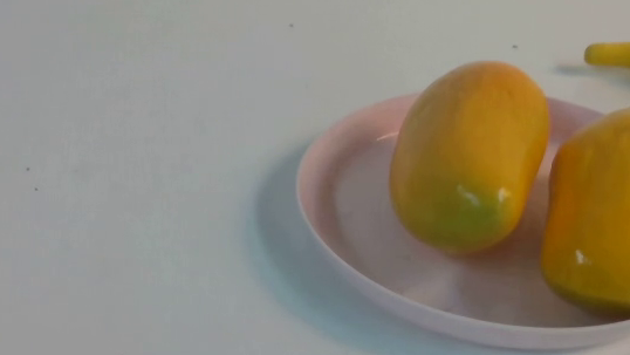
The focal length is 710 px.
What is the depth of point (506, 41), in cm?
50.4
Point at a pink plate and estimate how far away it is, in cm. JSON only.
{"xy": [491, 299], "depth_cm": 30.6}
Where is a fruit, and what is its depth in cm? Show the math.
Location: (474, 131)
Edges: (400, 129), (533, 178)
Apparent span = √((533 - 400)² + (178 - 129)²) = 142 px
Actual span ≈ 6.3 cm
Depth = focal length · actual span / apparent span = 710 · 6.3 / 142 = 31.5 cm
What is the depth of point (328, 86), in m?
0.46
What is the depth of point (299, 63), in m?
0.48
